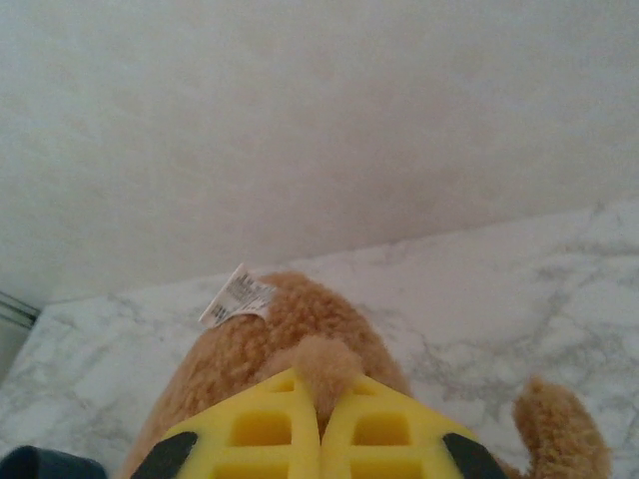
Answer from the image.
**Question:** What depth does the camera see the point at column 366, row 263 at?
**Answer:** Looking through the camera, the point at column 366, row 263 is about 44.9 centimeters away.

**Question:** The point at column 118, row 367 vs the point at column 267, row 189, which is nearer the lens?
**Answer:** Comparing the point at column 118, row 367 and the point at column 267, row 189, the smaller distance from the camera belongs to the point at column 267, row 189.

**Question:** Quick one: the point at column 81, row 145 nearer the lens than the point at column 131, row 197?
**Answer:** yes

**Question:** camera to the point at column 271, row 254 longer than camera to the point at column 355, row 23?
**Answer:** yes

